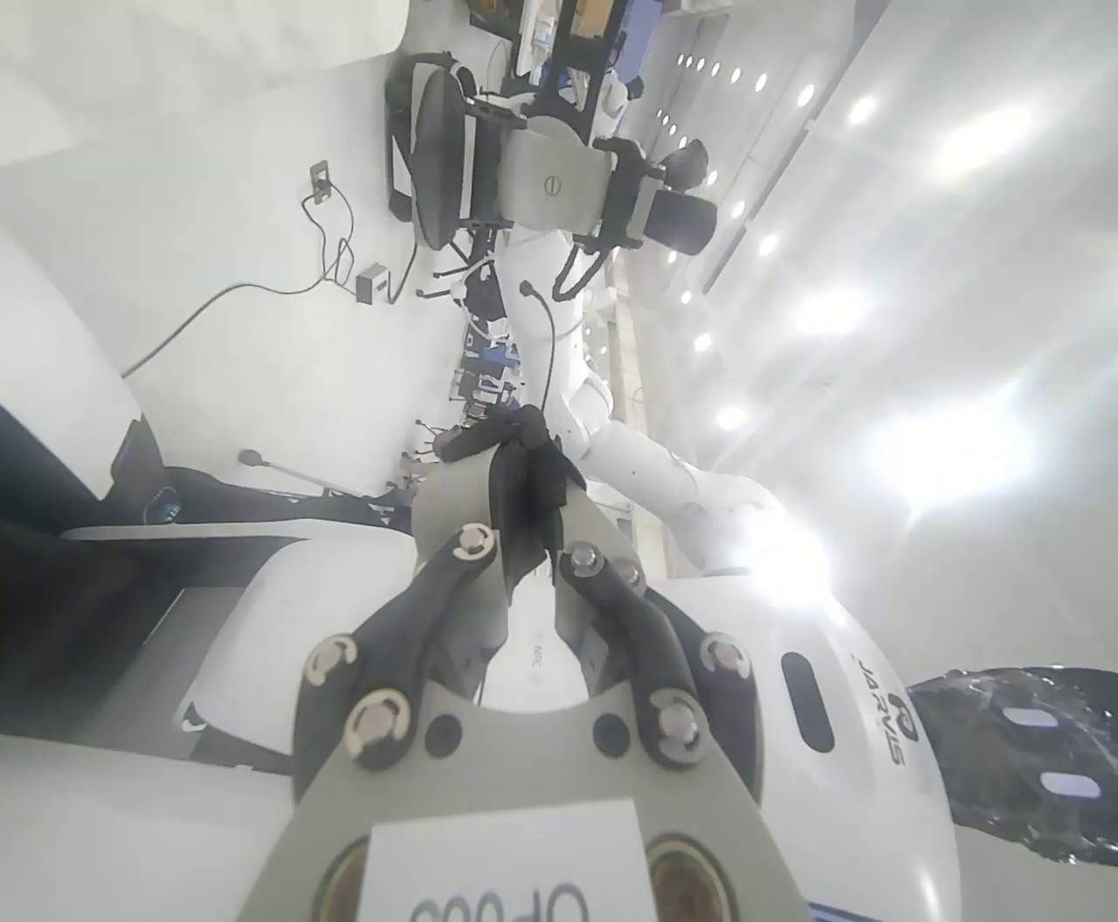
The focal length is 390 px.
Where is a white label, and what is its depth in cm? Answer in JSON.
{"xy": [572, 863], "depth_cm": 4.6}
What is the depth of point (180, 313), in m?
0.991
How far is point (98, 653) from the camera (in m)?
0.447
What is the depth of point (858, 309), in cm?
414.1
